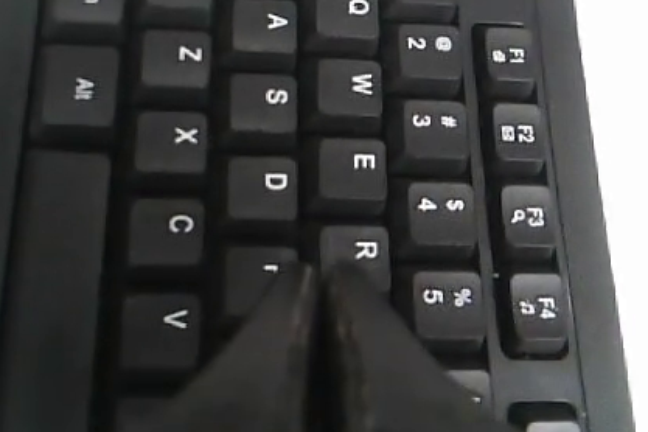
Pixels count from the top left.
Input: I'm about to grab the key at (75, 76). How wide is it, in centimeters? Return JSON.
Output: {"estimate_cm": 1.6}
